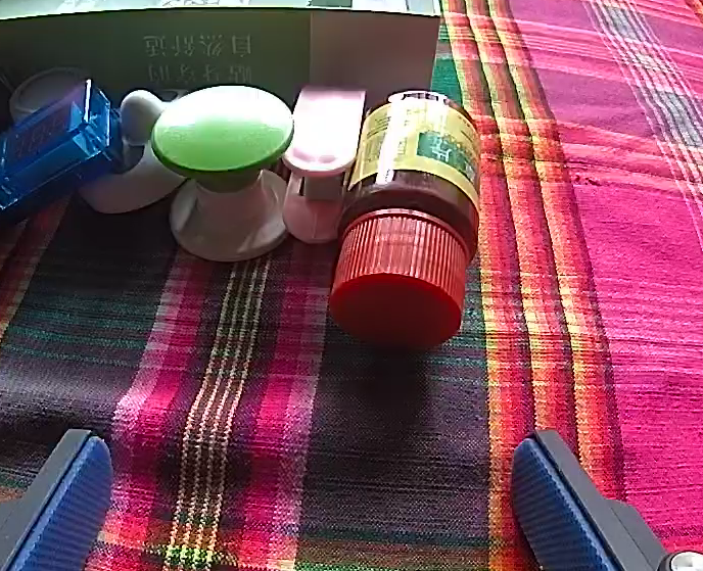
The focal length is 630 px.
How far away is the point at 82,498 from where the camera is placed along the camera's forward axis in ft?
0.309

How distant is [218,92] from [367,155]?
41mm

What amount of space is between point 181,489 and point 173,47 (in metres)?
0.128

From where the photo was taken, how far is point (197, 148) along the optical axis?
0.442ft

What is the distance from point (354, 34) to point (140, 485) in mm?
133

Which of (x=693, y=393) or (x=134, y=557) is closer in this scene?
(x=134, y=557)

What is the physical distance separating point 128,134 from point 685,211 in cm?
16.2

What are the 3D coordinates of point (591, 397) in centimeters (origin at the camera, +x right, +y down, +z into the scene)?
(5.4, 2.5, 13.3)

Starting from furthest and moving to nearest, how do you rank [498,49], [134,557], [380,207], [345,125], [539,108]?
1. [498,49]
2. [539,108]
3. [345,125]
4. [380,207]
5. [134,557]

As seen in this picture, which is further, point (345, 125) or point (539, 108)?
point (539, 108)

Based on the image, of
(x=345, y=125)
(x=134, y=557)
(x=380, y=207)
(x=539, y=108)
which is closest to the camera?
(x=134, y=557)

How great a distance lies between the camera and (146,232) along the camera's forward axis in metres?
0.158

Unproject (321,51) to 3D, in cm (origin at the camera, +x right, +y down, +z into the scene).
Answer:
(-0.8, -6.9, 17.7)

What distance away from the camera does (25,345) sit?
0.133 metres

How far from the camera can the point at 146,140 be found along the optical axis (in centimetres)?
15.1

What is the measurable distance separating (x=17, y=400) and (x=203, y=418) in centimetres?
4.2

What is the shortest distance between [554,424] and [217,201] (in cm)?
9.5

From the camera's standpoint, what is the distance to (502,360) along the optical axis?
138mm

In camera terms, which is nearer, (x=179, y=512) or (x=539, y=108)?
(x=179, y=512)

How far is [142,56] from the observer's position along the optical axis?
176mm

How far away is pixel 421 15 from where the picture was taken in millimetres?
168

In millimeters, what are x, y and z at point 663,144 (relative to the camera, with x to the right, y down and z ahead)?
(109, -48, 195)

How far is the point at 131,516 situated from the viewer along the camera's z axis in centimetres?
11.1
